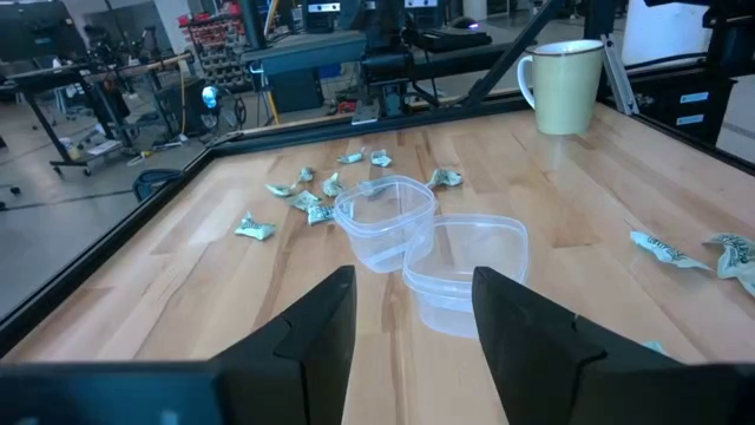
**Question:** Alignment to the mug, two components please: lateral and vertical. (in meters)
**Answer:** 0.199 meters right, then 0.072 meters up

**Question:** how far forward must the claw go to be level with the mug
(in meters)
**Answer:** 0.365 meters

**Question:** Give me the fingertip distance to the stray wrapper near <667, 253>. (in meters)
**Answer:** 0.224 meters

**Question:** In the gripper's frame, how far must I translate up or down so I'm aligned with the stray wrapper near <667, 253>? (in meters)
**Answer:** 0.052 meters down

